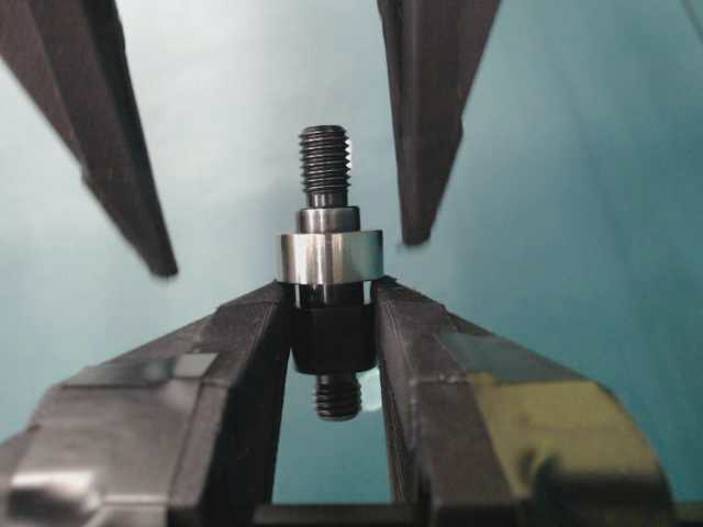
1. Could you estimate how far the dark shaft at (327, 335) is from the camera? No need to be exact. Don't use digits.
one hundred forty-seven millimetres
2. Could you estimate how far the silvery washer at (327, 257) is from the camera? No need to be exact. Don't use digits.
one hundred forty-five millimetres
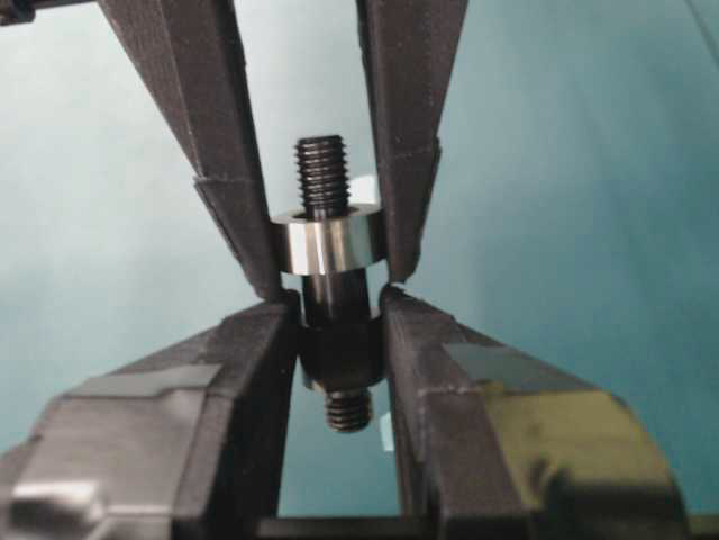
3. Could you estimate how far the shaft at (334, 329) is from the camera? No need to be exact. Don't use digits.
one hundred fifty-four millimetres
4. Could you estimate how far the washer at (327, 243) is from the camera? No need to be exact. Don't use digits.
one hundred forty-eight millimetres
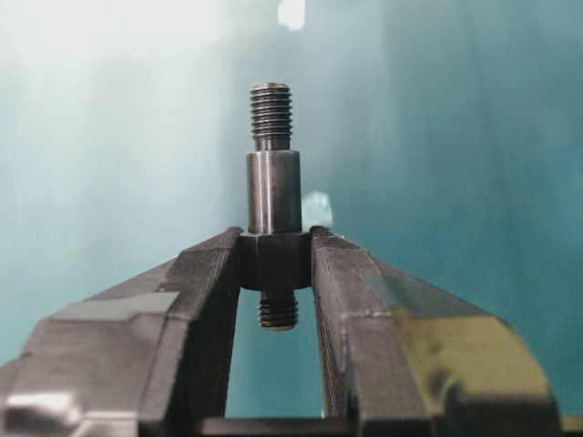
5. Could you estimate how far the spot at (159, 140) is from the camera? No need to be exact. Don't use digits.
two hundred twenty-two millimetres
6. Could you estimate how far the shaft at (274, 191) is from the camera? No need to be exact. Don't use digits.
one hundred fifty-four millimetres
